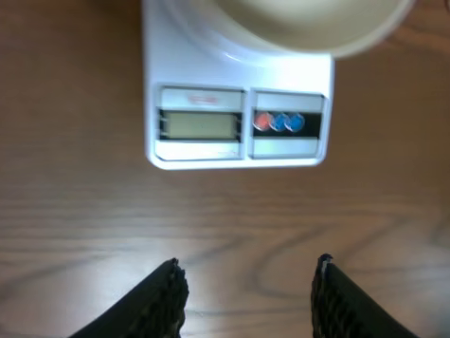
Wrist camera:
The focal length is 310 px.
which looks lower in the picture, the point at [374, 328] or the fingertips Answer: The point at [374, 328] is lower in the picture.
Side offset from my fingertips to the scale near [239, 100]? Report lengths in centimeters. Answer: The left-right offset of the scale near [239, 100] with respect to the end effector is 0.8 cm left.
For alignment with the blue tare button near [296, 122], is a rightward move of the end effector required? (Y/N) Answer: Y
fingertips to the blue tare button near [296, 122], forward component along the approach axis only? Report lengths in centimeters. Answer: The remaining forward travel before the fingers are even with the blue tare button near [296, 122] is 18.3 cm.
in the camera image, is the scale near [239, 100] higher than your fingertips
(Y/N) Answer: Y.
